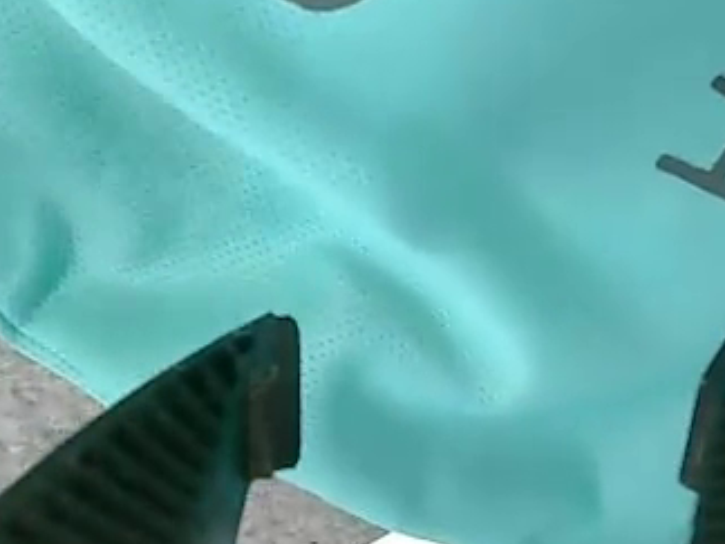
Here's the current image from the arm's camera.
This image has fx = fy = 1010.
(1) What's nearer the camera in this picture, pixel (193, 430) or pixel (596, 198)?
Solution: Of pixel (193, 430) and pixel (596, 198), nearest the camera position is pixel (193, 430).
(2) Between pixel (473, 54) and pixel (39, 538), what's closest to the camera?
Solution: From the camera's viewpoint, the closer of pixel (473, 54) and pixel (39, 538) is pixel (39, 538).
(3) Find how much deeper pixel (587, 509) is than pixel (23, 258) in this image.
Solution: Compared with pixel (23, 258), pixel (587, 509) is farther from the lens by 0.029m.
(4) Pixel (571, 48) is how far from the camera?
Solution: The distance between the lens and pixel (571, 48) is 0.141m.
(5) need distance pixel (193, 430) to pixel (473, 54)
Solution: The estimated distance from pixel (473, 54) to pixel (193, 430) is 0.067m.
